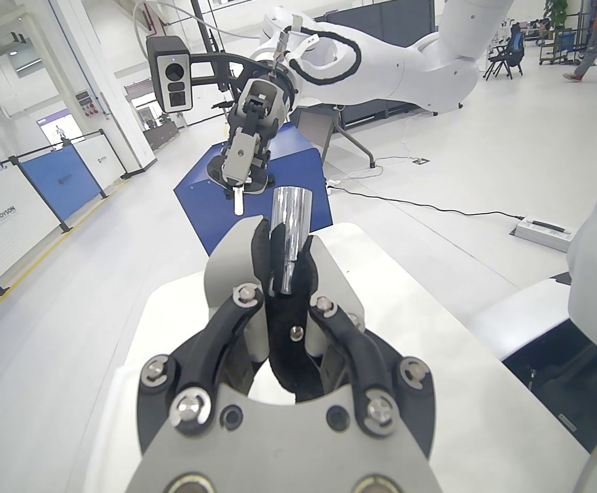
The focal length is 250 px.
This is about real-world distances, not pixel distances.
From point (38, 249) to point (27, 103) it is 10.9 ft.
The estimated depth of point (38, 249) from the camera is 10.0 ft.
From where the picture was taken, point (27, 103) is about 13.2 ft away.
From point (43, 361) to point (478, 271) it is 8.3 ft.
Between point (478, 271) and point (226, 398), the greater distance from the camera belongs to point (478, 271).
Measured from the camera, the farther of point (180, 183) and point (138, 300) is point (138, 300).
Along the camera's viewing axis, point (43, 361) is 4.5 ft out.
